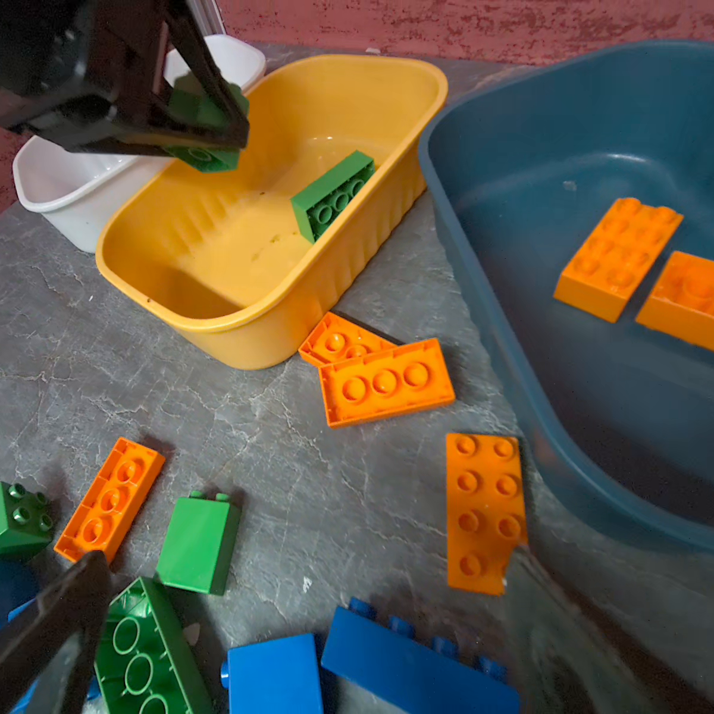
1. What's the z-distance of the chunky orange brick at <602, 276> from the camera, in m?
0.206 m
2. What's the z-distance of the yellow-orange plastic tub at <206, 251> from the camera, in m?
0.336 m
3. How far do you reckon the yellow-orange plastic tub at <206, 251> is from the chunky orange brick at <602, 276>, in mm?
271 mm
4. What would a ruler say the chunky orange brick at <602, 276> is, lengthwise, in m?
0.066 m
